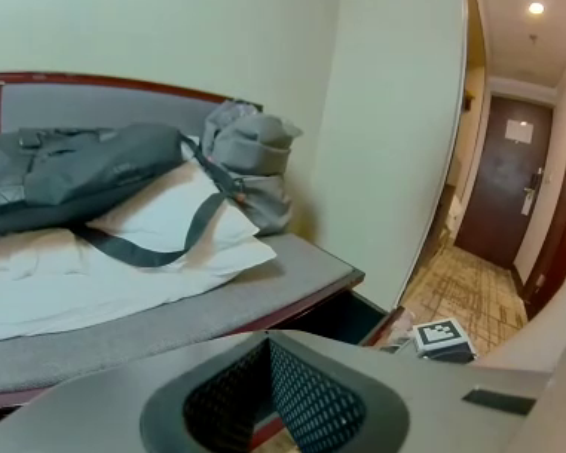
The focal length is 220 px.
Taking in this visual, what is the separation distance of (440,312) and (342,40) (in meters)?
1.691

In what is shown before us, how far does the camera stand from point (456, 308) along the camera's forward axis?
130.6 cm

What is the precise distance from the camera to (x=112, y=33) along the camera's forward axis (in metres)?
0.408

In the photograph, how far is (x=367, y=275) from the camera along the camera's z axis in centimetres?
110.4

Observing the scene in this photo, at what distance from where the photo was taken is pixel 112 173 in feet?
1.013

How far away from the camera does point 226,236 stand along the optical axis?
0.417 m

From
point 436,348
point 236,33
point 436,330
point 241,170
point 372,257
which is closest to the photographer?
point 436,348

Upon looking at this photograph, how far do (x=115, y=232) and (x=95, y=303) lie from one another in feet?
0.479

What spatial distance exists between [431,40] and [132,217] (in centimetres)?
126.1

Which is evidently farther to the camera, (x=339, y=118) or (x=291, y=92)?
(x=339, y=118)

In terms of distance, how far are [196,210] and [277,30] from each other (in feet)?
2.915

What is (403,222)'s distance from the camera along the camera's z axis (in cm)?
95.3

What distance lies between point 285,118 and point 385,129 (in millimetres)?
465

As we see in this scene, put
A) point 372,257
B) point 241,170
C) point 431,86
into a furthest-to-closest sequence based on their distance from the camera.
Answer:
1. point 372,257
2. point 431,86
3. point 241,170

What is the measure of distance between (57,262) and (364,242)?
1.143 m

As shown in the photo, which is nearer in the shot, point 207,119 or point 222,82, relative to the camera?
point 207,119

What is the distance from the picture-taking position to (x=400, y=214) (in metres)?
0.958

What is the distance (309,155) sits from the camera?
3.922ft

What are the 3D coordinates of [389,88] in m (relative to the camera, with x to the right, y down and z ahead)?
(0.502, -0.626, 0.887)

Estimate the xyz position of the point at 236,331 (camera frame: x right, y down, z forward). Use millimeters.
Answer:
(-73, 173, 343)

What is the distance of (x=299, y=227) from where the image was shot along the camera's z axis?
1.372 m

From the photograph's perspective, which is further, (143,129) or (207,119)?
(207,119)

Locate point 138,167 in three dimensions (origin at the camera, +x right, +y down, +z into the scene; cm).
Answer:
(-25.2, -10.4, 34.2)
